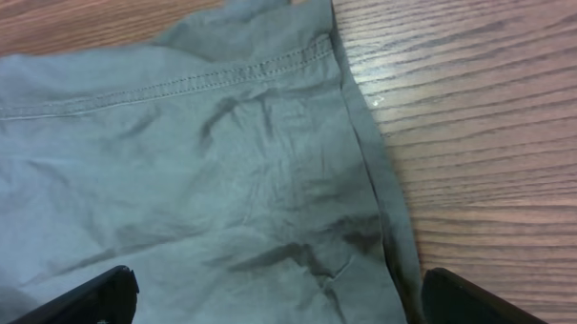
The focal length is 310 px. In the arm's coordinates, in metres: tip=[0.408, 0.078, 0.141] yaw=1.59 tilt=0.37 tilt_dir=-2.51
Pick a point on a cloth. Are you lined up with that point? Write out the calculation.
Cloth: at (182, 161)
Going straight down, the gripper lands at: (321, 193)
Error right in the picture ~ -0.117 m
Error up in the picture ~ 0.020 m
Picture right, in the arm's axes = (cos(yaw), sin(yaw)) = (cos(1.59), sin(1.59)) = (-0.019, 1.000)
Picture up, in the arm's axes = (-sin(yaw), cos(yaw)) = (-1.000, -0.019)
Move = error right * picture right + error up * picture up = -0.117 * (-0.019, 1.000) + 0.020 * (-1.000, -0.019) = (-0.018, -0.117) m
Goal = tip + move = (0.408, 0.078) + (-0.018, -0.117) = (0.390, -0.039) m
Distance to move = sqrt((-0.018)**2 + (-0.117)**2) = 0.118 m
Lined up (within 0.02 m)? 0.118 >= 0.02, so no
